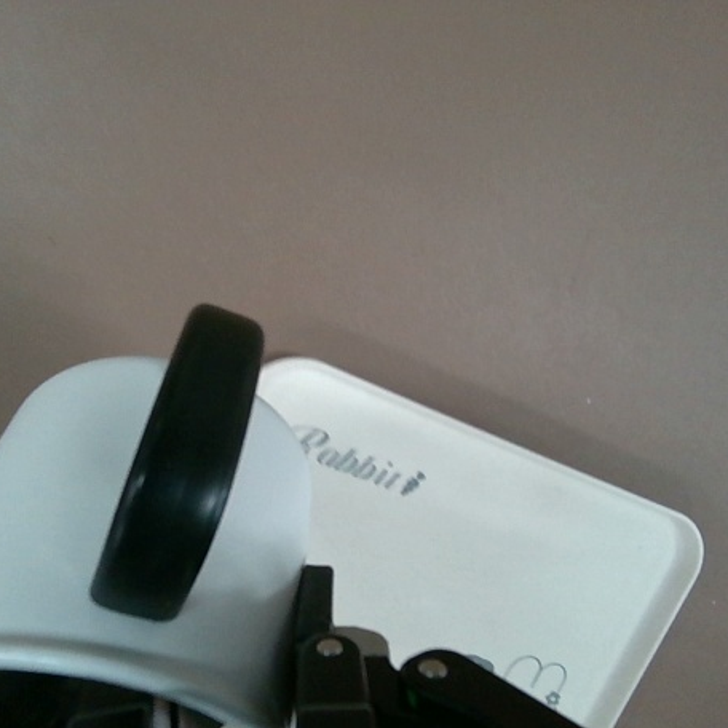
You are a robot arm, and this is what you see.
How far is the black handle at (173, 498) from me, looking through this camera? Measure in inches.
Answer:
The depth is 3.7 in.
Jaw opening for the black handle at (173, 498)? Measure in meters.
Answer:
Around 0.015 m, I'd say.
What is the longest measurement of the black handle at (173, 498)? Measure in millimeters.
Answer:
Probably 55 mm.
